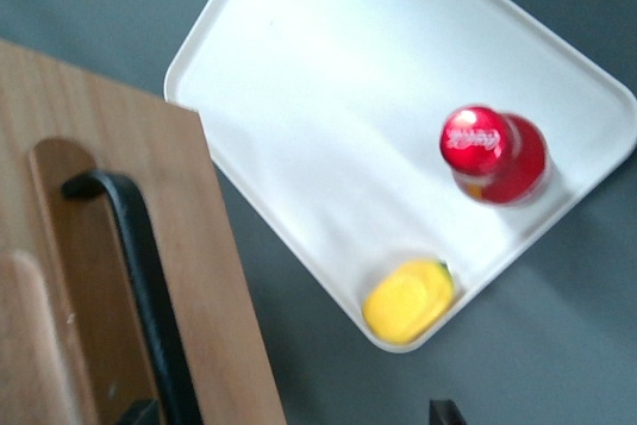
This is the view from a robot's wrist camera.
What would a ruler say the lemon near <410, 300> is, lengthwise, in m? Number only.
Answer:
0.081
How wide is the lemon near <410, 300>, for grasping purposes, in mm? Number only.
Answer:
51
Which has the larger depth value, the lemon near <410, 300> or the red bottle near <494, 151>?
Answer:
lemon
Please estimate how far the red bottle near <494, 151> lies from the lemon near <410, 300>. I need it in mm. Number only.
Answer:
184
